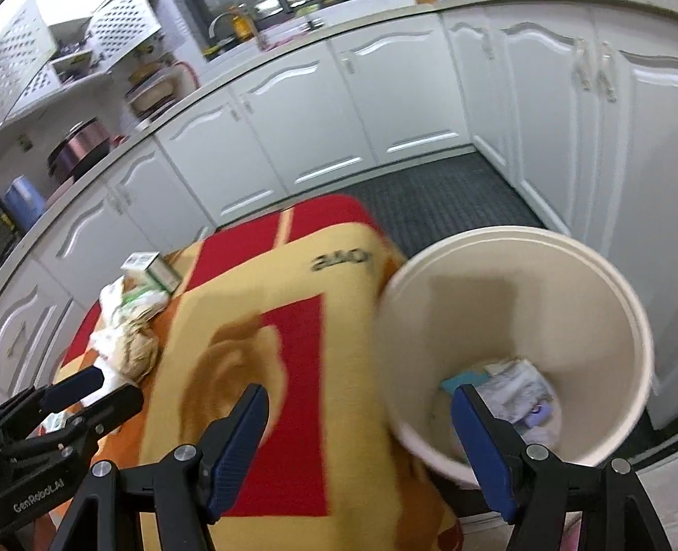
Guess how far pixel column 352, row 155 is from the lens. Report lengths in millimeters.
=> about 1374 mm
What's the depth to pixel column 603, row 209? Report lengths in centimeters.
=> about 45.6 cm
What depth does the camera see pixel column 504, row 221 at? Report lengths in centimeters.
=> about 93.1 cm
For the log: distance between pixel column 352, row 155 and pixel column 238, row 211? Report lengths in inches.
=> about 25.7 in
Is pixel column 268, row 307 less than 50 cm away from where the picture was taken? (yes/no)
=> yes
